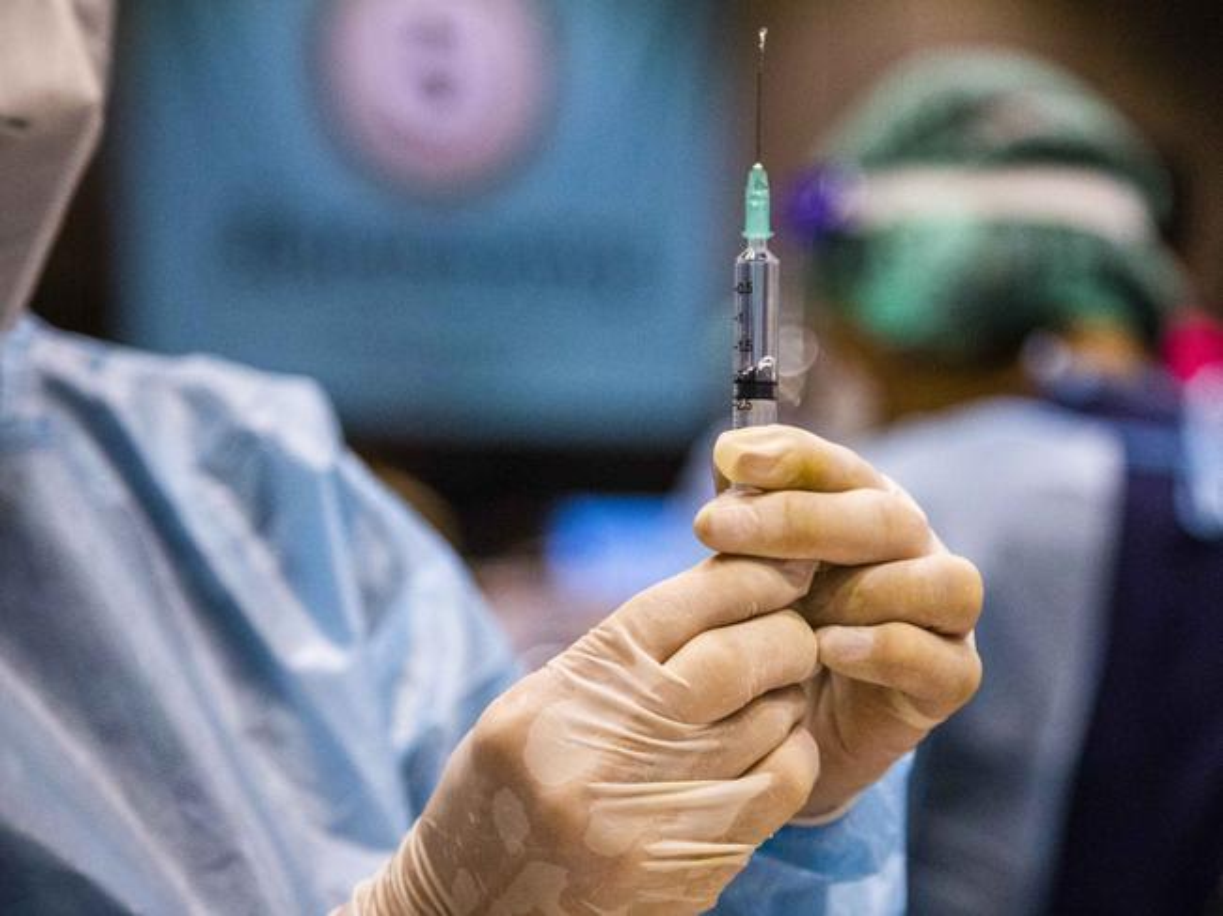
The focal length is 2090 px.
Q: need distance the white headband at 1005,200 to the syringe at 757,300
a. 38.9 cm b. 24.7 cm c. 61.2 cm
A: c
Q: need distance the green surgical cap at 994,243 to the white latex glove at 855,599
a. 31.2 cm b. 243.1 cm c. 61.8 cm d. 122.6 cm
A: c
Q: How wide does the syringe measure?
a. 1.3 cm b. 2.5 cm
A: a
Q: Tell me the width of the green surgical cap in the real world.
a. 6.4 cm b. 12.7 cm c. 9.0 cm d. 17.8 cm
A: d
